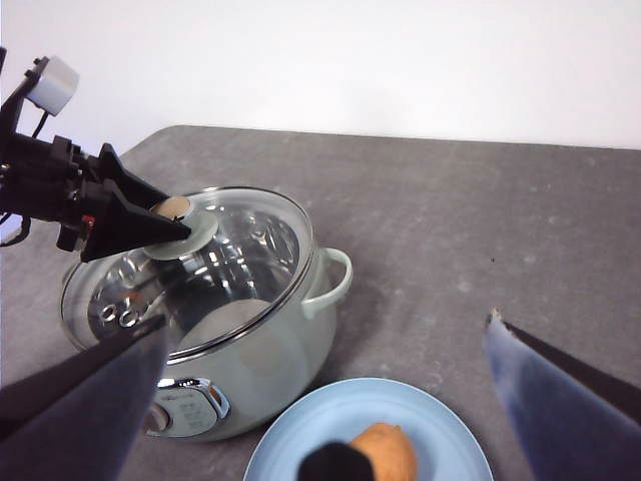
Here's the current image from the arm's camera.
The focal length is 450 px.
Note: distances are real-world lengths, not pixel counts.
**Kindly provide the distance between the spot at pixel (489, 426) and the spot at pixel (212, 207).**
They're about 35.3 cm apart.

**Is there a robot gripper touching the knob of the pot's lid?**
Yes, it is.

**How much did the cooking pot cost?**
The photo can't tell us the price of the cooking pot.

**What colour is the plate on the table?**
The plate is light blue.

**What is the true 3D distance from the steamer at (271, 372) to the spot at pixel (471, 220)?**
I'd say 35.8 cm.

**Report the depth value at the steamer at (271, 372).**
Its depth is about 38.8 cm.

